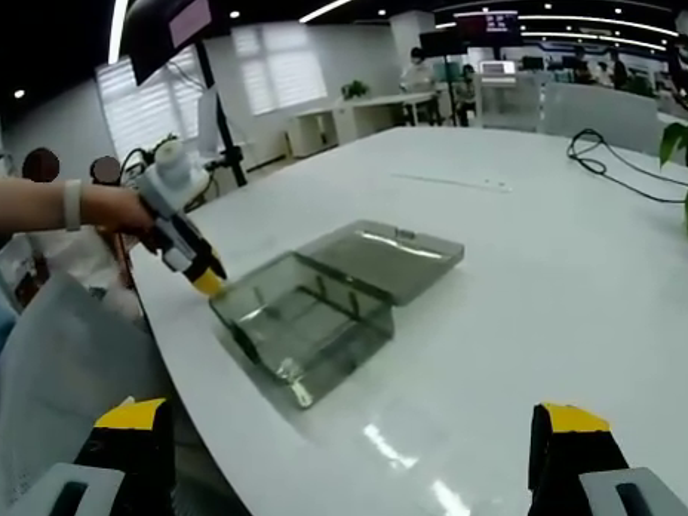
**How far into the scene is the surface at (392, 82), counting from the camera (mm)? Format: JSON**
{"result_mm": 5780}

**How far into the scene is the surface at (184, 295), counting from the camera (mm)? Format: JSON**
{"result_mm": 426}

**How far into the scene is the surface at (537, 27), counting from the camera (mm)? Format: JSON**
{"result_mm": 3834}

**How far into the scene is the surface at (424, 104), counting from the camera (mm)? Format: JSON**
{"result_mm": 3774}

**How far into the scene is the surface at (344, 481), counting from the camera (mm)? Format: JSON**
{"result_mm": 168}

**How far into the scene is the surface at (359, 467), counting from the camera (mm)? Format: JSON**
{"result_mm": 175}

